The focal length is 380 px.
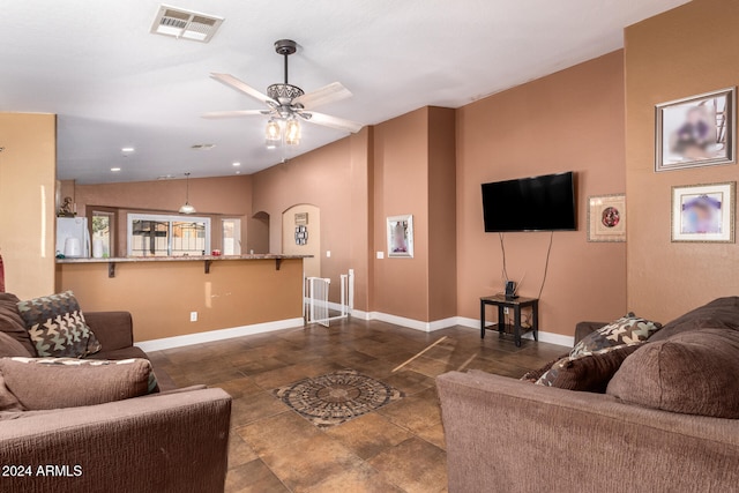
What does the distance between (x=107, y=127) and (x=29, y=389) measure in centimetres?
512

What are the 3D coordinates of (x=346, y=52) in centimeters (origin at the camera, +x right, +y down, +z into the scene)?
(-21, -183, 357)

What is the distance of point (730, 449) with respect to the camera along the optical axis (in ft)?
2.79

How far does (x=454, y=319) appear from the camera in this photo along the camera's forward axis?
5652 mm

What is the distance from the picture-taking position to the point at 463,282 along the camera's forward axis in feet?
18.4

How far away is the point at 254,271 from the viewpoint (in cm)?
526

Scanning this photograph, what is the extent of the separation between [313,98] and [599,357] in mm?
2901

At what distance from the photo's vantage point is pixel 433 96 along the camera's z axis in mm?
4992

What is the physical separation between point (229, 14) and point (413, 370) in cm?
342

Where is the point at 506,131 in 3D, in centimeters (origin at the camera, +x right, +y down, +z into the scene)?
(181, -153, 500)

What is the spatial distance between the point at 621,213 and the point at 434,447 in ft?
10.5

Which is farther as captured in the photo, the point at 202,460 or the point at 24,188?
the point at 24,188

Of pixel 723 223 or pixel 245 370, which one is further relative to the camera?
pixel 245 370

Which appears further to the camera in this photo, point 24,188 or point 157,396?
point 24,188

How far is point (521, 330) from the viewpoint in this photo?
4598 millimetres

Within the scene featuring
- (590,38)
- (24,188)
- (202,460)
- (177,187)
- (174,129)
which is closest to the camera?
(202,460)

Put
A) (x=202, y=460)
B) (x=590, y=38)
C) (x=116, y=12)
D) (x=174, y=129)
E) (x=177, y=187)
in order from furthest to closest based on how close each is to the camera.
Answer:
(x=177, y=187)
(x=174, y=129)
(x=590, y=38)
(x=116, y=12)
(x=202, y=460)

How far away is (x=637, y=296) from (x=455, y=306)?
265 centimetres

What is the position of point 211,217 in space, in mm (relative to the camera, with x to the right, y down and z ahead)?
(-4282, -784, 10273)

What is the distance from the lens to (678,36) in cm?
306

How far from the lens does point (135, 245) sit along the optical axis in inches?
370

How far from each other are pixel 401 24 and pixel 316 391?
10.3ft

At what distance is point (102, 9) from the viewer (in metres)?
2.63
